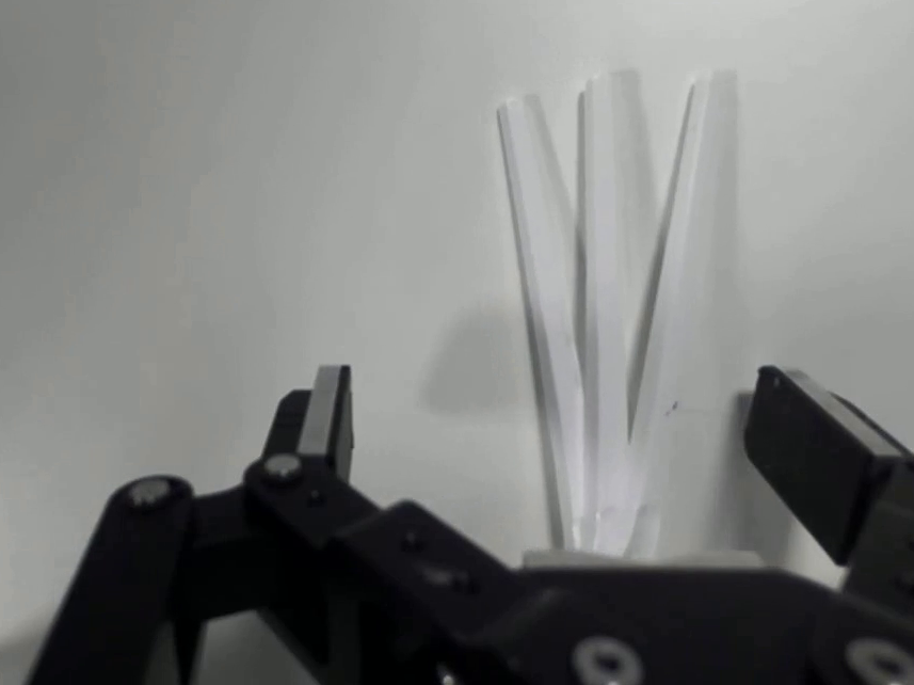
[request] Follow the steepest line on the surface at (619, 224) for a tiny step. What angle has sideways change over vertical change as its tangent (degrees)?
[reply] 90 degrees
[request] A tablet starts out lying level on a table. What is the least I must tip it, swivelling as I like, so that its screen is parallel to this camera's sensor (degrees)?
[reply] 6 degrees
